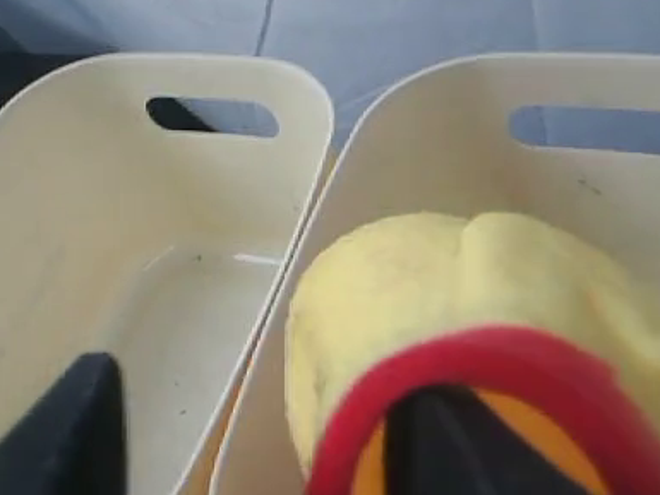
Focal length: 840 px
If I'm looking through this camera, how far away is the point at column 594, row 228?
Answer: 40.6 cm.
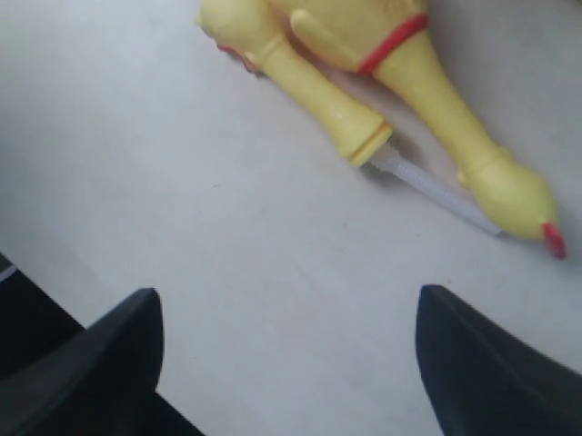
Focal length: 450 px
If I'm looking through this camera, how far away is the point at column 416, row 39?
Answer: 25.1 cm.
